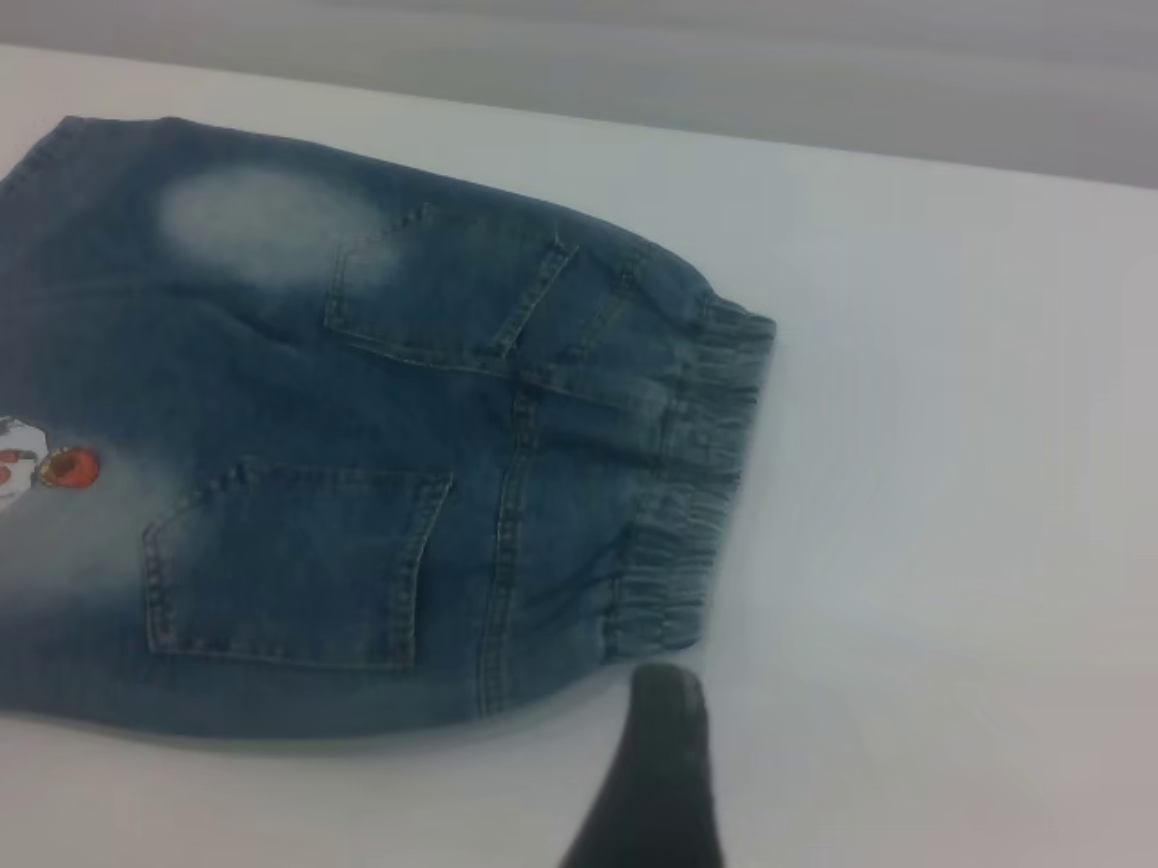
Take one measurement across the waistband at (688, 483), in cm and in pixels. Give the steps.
True size ≈ 4.1 cm
Edge pixels: (653, 475), (734, 495)
Size in the image = √((734 - 653)² + (495 - 475)²) = 83 px
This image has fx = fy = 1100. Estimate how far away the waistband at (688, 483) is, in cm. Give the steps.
Depth = focal length × true size / size in the image = 1100 × 4.1 / 83 = 54.3 cm
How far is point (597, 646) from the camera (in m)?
0.471
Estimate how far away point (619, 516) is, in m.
0.512
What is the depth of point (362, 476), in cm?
52.4
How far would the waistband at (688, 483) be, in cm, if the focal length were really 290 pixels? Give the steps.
Depth = focal length × true size / size in the image = 290 × 4.1 / 83 = 14.3 cm
